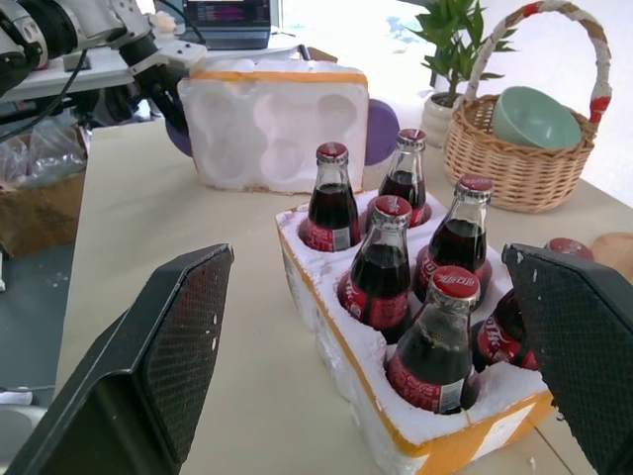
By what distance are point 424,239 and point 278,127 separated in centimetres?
26.4

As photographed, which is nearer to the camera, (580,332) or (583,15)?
(580,332)

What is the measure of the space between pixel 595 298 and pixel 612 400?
17 mm

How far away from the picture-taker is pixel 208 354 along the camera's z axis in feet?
0.270

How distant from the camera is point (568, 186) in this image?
562 mm

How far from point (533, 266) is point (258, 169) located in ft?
1.658

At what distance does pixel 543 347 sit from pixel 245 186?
0.535 meters

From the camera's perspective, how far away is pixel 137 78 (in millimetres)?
502

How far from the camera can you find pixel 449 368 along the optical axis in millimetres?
230

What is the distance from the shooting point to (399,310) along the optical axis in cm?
30.5

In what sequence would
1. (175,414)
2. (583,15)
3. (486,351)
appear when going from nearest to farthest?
1. (175,414)
2. (486,351)
3. (583,15)

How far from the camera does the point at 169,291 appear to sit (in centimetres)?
7.0

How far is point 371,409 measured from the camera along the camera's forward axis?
0.855ft

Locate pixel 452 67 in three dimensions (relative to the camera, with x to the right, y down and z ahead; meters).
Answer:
(0.241, -0.294, 0.679)

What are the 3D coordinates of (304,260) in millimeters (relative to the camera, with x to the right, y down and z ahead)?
(-9, 22, 352)

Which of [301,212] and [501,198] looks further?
[501,198]

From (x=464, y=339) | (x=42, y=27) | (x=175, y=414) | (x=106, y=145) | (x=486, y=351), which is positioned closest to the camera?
(x=175, y=414)

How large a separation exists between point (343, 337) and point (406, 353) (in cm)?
5.3

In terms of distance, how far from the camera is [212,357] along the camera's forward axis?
0.279 feet

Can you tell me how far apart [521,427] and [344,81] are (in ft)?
1.319

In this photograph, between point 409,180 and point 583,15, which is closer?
point 409,180

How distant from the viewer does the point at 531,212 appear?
57.2cm

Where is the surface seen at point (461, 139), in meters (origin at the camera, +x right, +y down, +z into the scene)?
(0.221, -0.146, 0.587)
